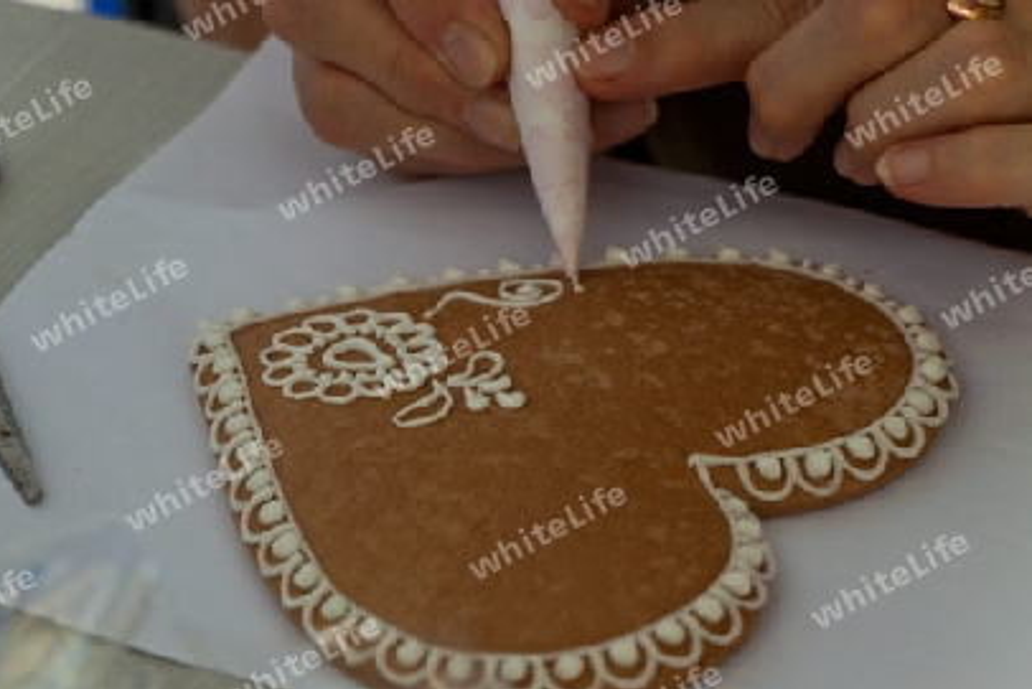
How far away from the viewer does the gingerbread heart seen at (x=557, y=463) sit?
About 17.9in.
